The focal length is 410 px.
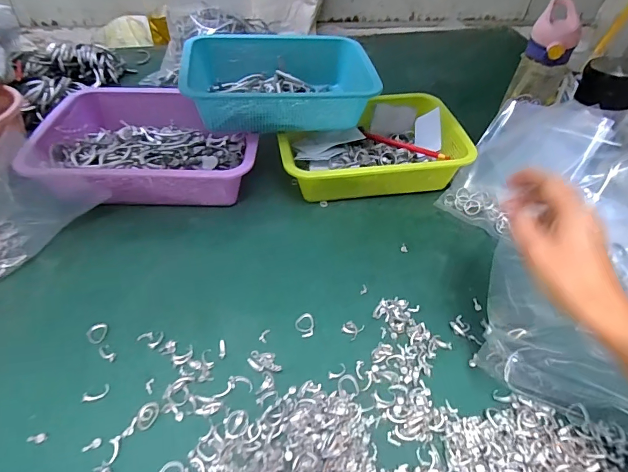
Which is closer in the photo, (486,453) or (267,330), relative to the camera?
(486,453)

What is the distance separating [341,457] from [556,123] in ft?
1.637

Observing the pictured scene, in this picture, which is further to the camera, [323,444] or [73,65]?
[73,65]

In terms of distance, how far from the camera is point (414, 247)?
0.534 m

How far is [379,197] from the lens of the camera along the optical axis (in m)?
0.603

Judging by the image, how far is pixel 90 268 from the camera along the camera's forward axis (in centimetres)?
50.0

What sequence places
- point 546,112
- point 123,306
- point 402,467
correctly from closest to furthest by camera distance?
point 402,467
point 123,306
point 546,112

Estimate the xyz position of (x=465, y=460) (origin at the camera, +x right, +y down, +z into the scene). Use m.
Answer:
(0.130, 0.192, 0.349)

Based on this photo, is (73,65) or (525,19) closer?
(73,65)

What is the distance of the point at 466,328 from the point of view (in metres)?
0.444

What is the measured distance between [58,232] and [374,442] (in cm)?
46.2

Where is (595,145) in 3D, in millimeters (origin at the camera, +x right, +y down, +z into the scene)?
(356, -114, 516)

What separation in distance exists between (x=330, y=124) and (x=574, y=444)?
0.466 metres

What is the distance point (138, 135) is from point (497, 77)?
2.561ft

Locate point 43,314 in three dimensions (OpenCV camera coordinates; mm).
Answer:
(-296, 86, 446)

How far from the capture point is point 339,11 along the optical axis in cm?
182.1

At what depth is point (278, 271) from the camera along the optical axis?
50.0cm

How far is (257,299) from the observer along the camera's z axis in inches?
18.56

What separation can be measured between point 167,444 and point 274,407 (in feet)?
0.320

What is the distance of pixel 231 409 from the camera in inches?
14.90

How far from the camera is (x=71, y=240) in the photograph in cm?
52.9

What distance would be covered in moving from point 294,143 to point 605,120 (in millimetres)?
415

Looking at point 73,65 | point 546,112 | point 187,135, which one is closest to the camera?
point 546,112
